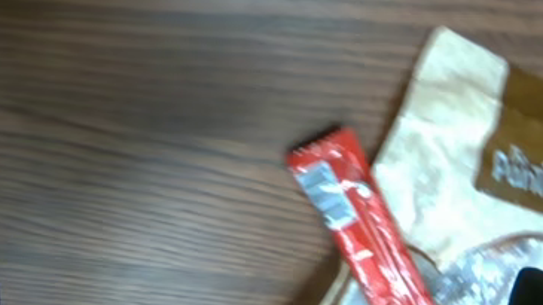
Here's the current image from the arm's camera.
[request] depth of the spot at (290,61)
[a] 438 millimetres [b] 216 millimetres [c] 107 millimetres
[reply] b
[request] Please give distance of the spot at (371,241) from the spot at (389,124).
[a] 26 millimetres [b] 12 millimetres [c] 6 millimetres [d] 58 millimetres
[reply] d
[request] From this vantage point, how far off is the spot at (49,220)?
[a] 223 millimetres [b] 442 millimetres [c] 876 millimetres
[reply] a
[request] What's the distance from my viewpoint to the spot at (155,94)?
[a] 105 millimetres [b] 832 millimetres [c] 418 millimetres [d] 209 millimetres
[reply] d
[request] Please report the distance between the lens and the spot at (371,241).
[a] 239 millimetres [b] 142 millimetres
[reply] a
